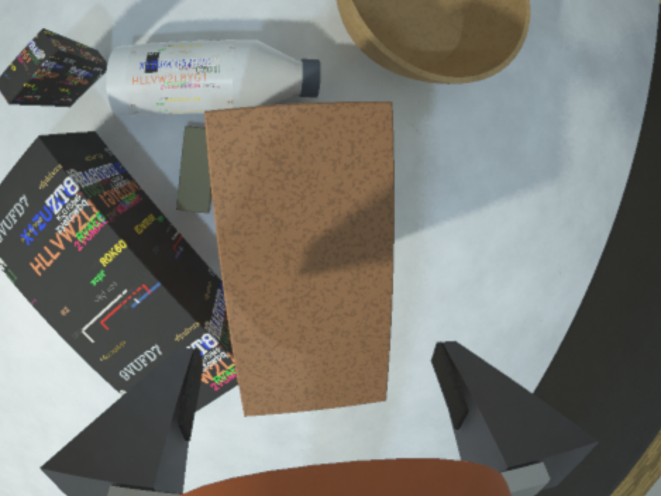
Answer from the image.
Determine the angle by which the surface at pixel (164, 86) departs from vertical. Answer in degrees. 70
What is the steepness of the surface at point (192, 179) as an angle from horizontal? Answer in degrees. 0
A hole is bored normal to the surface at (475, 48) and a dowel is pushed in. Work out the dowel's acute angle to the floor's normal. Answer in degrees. 75
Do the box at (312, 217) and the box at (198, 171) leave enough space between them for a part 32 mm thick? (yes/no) No
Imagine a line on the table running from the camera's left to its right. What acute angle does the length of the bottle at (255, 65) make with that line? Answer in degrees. 4
